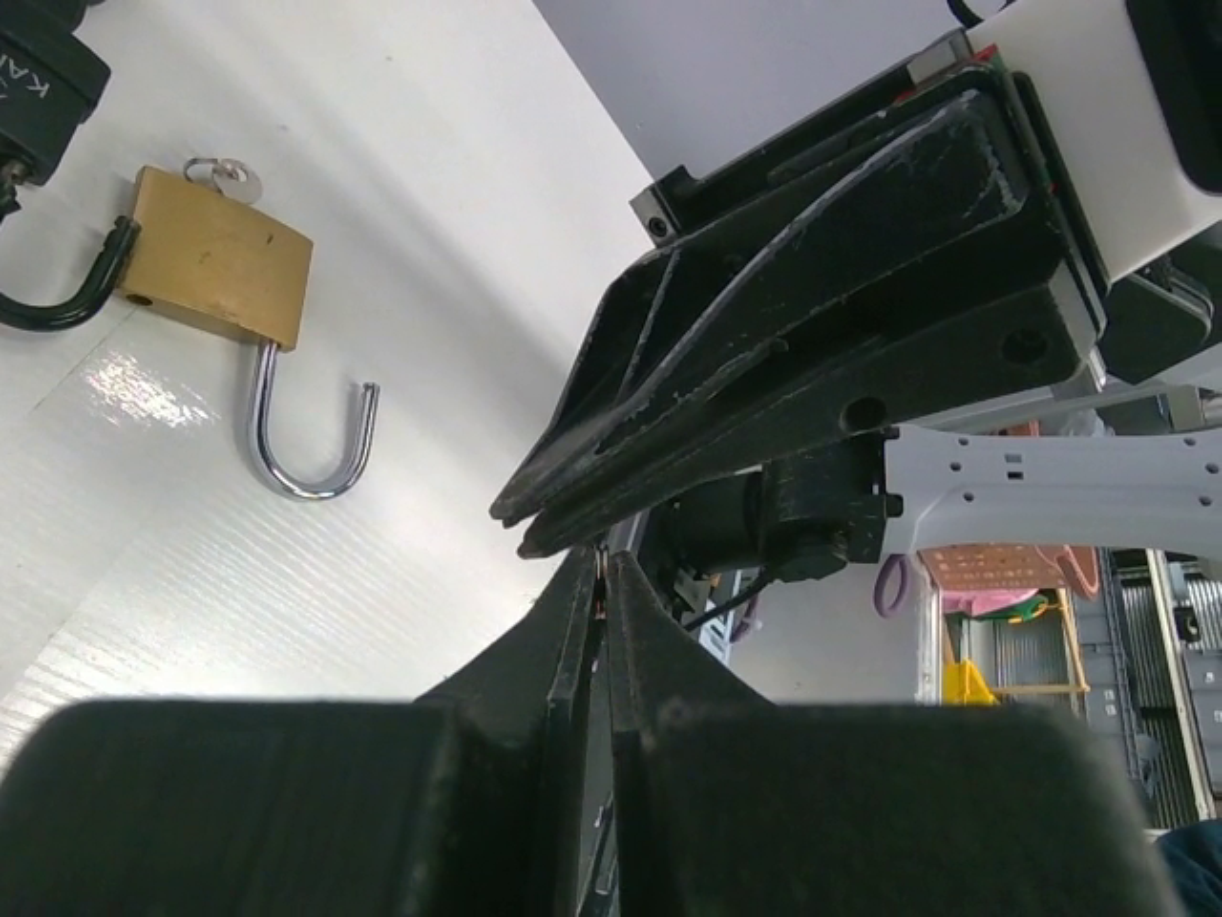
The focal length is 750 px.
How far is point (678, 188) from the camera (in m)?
0.19
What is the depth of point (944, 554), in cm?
91.4
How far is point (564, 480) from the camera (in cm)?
16.3
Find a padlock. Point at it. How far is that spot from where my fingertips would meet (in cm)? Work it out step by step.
Where the fingertips would meet: at (596, 561), depth ≈ 14.9 cm
Padlock: at (218, 266), depth ≈ 28.2 cm
Forward = object depth - fingertip depth = 28.2 - 14.9 = 13.3 cm
Right of the fingertips ≈ -14.9 cm
Down from the fingertips ≈ -9.6 cm
Straight-line distance = sqrt(forward^2 + right^2 + down^2) = sqrt(13.3^2 + (-14.9)^2 + (-9.6)^2) = 22.2 cm
